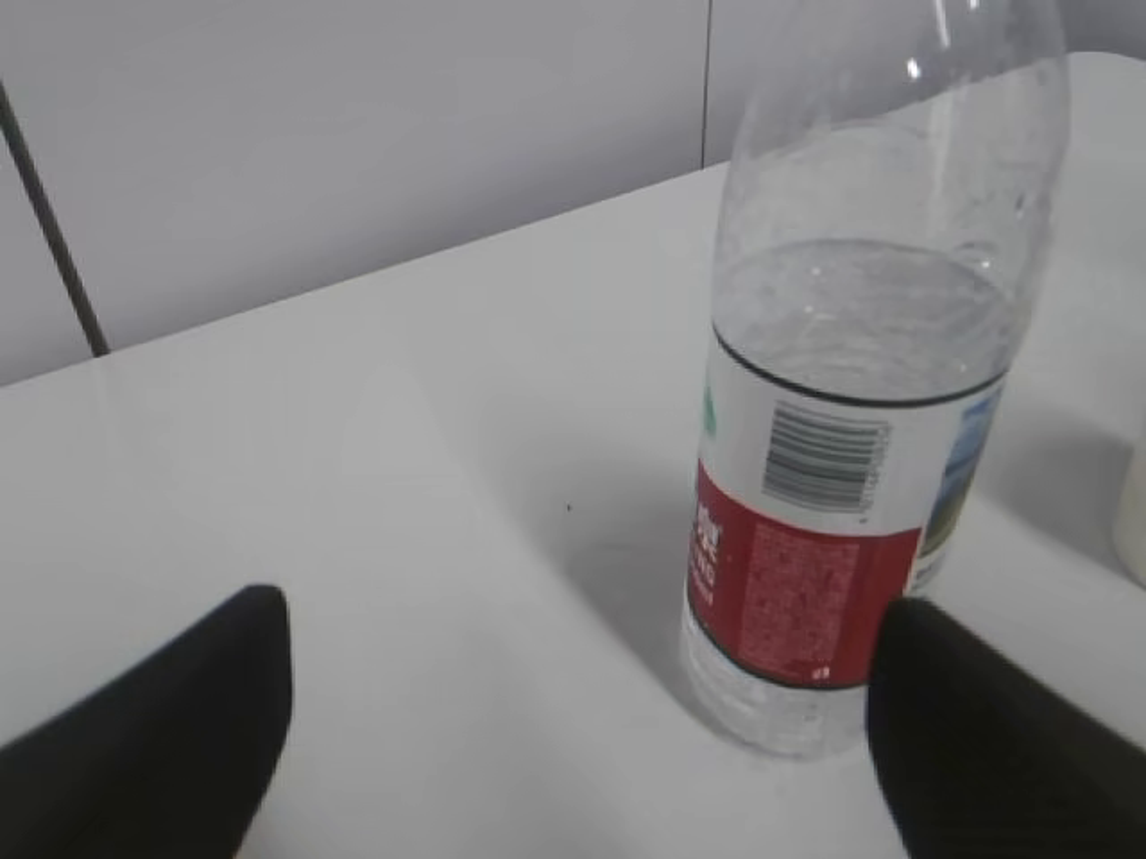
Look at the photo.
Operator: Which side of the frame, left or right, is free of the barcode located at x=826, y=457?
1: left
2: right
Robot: 1: left
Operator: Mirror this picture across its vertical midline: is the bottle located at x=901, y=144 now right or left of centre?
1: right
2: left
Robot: 2: left
